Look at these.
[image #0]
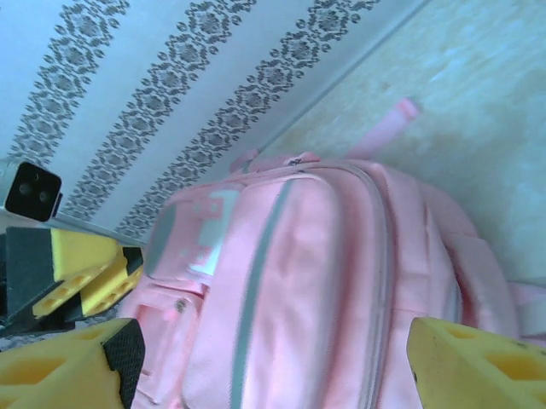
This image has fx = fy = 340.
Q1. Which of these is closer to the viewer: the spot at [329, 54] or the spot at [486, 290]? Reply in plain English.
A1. the spot at [486, 290]

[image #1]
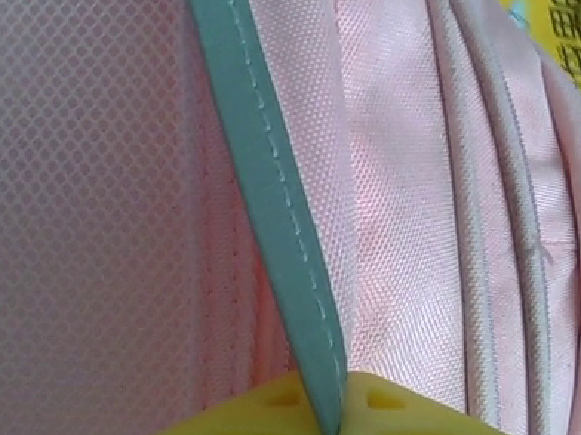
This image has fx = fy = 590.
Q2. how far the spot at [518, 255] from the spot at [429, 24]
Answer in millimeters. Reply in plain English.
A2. Roughly 61 millimeters.

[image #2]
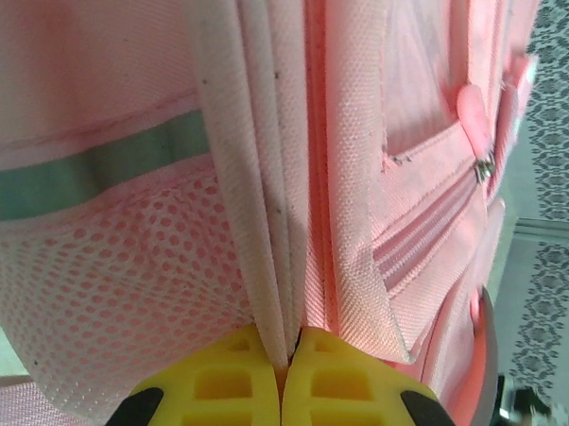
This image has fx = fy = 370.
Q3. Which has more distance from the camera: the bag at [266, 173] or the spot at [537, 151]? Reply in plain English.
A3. The spot at [537, 151] is farther.

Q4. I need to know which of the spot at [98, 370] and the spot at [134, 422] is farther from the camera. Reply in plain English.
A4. The spot at [98, 370] is the more distant one.

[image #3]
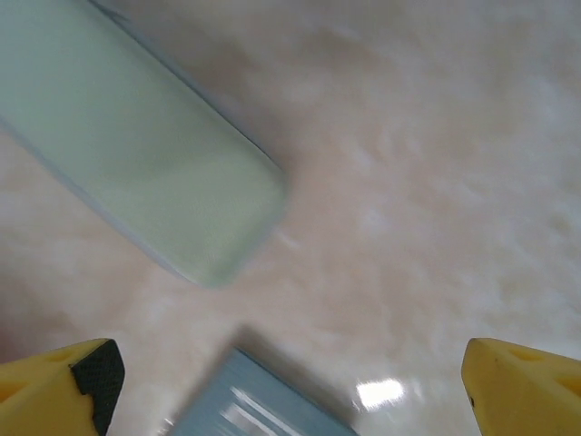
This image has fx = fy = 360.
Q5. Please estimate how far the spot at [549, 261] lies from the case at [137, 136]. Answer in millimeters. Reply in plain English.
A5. Best guess: 236 millimeters.

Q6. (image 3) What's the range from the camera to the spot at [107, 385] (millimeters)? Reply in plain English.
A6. Somewhere near 87 millimeters.

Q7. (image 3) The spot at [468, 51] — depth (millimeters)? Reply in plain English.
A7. Close to 199 millimeters.

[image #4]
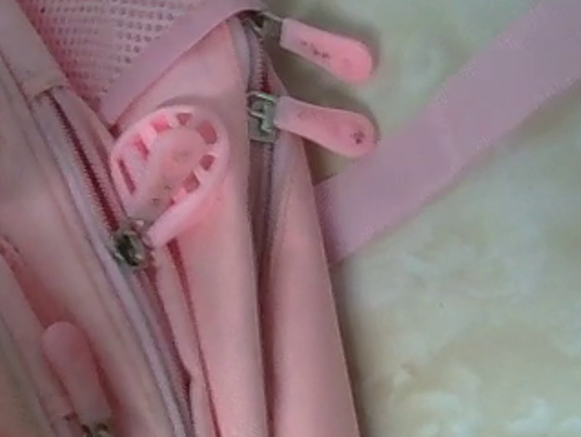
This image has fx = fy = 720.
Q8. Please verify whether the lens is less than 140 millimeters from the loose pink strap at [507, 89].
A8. no

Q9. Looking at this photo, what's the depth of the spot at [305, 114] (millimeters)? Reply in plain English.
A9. Roughly 217 millimeters.

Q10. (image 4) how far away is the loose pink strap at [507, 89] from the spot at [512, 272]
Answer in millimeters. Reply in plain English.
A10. My estimate is 50 millimeters.

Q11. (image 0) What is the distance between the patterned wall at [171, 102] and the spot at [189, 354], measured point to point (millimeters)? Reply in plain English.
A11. Roughly 445 millimeters in a straight line.

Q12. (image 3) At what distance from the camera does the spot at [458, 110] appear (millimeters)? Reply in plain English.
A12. I'd say 202 millimeters.

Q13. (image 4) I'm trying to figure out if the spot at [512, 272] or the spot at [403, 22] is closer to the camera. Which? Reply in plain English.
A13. Looks like the spot at [512, 272].

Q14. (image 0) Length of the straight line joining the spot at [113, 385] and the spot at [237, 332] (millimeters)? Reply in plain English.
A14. Roughly 206 millimeters in a straight line.

